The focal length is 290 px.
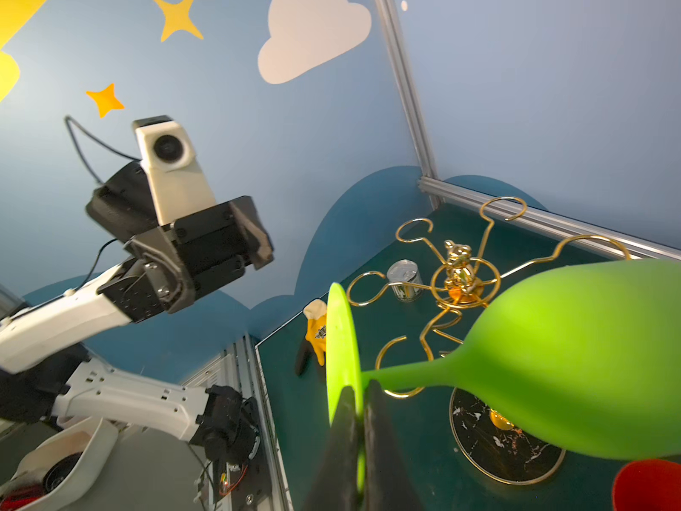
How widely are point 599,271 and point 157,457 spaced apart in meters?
0.888

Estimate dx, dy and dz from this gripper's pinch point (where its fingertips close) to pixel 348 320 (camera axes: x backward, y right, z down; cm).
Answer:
(-0.2, 0.0, -2.3)

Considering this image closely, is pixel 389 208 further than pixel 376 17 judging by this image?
Yes

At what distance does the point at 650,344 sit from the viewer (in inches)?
3.94

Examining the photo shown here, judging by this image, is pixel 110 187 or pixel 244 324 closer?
pixel 110 187

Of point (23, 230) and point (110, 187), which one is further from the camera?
point (23, 230)

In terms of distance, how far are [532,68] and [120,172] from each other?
24.94 inches

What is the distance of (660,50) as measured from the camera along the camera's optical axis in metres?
0.329

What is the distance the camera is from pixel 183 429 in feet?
1.647

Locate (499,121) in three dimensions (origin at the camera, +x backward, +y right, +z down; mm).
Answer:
(-593, 349, -276)

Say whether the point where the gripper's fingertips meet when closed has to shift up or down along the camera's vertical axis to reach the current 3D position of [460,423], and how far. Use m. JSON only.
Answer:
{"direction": "down", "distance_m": 0.197}

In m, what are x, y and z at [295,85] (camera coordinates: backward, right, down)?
(-0.674, -0.109, -0.388)

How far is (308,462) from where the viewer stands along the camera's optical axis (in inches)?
21.36

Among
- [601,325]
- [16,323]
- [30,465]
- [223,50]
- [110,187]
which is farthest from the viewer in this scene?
[30,465]

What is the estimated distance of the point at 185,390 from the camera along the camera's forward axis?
0.520 meters

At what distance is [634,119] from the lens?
0.393 m

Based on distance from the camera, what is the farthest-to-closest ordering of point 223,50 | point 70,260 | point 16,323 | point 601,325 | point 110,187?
point 70,260 > point 223,50 > point 16,323 > point 110,187 > point 601,325

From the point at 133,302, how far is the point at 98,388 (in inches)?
7.32

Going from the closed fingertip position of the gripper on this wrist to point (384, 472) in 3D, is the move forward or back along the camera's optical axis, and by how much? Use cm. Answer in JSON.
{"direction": "back", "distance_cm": 3.4}

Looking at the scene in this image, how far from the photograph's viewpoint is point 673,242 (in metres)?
0.444

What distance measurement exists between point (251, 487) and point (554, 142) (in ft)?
2.677

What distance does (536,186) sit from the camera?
608 mm

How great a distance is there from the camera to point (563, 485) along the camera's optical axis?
372mm

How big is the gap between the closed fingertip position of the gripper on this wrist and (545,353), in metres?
0.076

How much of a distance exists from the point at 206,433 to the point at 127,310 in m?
0.270

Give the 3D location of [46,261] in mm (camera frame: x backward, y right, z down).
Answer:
(-634, -615, 10)

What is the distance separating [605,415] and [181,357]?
3.047 feet
